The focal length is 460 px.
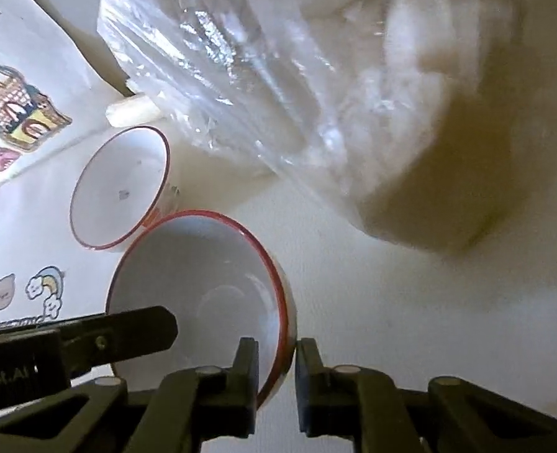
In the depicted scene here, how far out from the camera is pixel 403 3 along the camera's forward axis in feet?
0.48

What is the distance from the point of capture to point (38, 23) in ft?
0.93

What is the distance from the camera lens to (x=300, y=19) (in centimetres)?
15.1

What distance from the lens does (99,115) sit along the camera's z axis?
14.49 inches

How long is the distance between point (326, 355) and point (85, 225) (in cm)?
18.6

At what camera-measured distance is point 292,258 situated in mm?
250

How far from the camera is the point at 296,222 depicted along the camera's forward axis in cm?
25.8

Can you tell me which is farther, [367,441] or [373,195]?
[373,195]

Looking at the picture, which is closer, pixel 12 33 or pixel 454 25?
pixel 454 25

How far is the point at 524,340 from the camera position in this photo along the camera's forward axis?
0.18 meters

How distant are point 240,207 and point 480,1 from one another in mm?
183

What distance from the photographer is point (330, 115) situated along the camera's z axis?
159mm

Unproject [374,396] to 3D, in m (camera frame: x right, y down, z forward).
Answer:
(0.019, 0.033, 0.085)

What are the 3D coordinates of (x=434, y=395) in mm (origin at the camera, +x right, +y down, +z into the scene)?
(31, 34, 85)

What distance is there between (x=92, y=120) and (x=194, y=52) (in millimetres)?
242

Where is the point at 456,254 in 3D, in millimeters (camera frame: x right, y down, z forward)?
(84, 13, 209)

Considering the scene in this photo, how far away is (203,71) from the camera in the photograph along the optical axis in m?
0.17

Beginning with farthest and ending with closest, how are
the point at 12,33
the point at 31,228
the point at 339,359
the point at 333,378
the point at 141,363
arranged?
1. the point at 31,228
2. the point at 12,33
3. the point at 339,359
4. the point at 141,363
5. the point at 333,378

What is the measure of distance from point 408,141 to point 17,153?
15.65 inches

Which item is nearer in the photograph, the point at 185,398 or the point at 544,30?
the point at 185,398

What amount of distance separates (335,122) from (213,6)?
6.2cm

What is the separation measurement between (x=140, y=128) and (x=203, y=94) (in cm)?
9.3

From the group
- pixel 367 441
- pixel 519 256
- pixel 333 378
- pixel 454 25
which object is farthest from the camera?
pixel 519 256
